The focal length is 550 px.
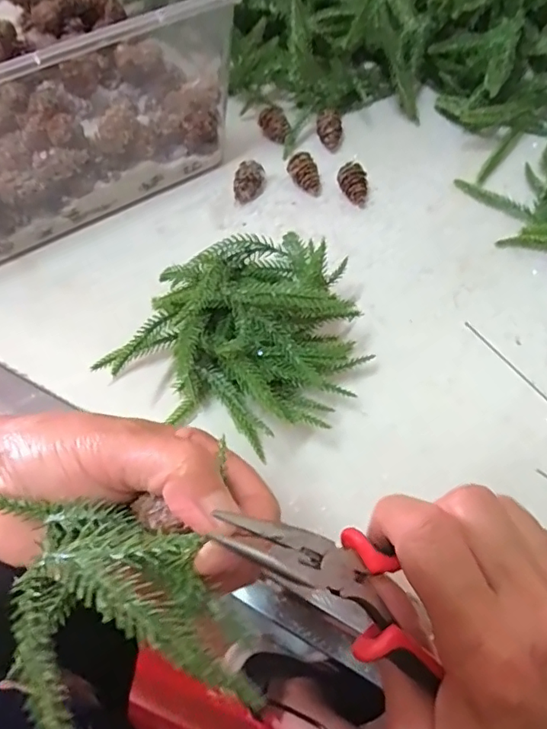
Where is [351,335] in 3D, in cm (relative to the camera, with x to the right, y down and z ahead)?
(5.5, -2.1, 38.7)

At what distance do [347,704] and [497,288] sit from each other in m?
0.585

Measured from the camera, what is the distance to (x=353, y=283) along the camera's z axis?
0.408 meters

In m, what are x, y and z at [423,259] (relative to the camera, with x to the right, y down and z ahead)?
(0.115, -0.081, 0.418)

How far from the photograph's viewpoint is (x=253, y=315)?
32.5 cm

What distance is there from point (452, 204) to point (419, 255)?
0.205 feet

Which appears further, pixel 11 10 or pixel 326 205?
pixel 11 10

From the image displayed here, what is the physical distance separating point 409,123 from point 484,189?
0.103m

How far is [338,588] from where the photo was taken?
0.175m

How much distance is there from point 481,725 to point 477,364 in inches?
9.77

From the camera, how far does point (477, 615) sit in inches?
6.52

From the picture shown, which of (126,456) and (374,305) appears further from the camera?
(374,305)

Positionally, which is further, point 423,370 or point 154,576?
point 423,370

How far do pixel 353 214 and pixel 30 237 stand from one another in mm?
253

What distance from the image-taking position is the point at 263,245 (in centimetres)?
34.8

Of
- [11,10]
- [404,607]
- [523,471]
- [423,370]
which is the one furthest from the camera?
[11,10]

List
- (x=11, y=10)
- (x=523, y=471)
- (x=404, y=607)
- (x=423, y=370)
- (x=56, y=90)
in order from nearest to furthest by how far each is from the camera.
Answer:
(x=404, y=607) < (x=523, y=471) < (x=423, y=370) < (x=56, y=90) < (x=11, y=10)

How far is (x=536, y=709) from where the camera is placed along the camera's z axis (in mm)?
161

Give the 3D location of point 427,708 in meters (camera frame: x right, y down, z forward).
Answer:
(0.051, 0.114, 0.181)

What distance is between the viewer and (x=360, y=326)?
0.389 m

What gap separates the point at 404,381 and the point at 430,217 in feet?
0.501

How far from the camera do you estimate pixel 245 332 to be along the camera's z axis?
0.329 metres

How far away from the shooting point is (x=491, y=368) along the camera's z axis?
14.64 inches
